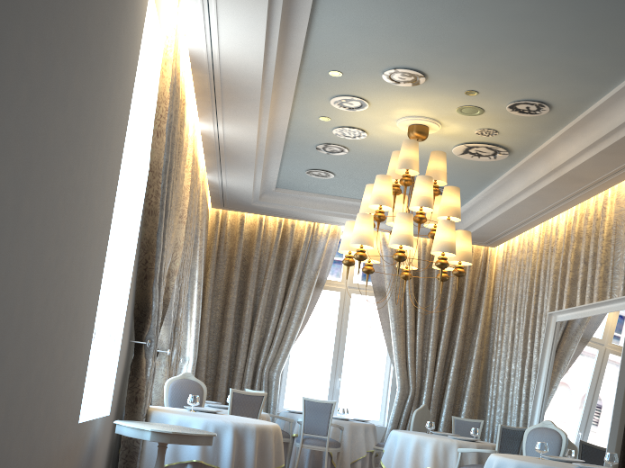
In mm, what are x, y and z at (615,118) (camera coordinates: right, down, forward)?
(2951, -1123, 8001)

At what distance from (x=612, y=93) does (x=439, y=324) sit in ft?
22.7

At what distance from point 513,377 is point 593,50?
6705 mm

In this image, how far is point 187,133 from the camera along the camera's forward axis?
910 cm

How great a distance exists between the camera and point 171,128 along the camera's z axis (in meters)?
7.28

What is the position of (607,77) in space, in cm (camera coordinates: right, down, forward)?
(265, -140, 739)

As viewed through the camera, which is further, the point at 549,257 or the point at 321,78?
the point at 549,257

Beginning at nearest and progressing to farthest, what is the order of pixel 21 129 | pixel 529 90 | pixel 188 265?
pixel 21 129 < pixel 529 90 < pixel 188 265

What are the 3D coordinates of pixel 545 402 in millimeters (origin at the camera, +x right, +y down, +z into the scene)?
(2951, 2146, 10186)

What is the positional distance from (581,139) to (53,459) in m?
6.42

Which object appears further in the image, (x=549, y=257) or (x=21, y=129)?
(x=549, y=257)

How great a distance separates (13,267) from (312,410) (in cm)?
792

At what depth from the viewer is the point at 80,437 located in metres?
5.59

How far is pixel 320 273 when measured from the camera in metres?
13.8

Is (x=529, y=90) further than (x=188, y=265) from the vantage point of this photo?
No

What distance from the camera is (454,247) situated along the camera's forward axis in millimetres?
8286

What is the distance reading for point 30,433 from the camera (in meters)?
4.15

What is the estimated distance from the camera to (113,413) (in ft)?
22.9

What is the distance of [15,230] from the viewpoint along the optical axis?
11.4 feet

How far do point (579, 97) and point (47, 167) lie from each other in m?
5.68

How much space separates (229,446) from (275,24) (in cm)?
370

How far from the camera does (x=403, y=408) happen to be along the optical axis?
43.6 ft

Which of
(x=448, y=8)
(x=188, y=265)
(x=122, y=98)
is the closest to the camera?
(x=122, y=98)
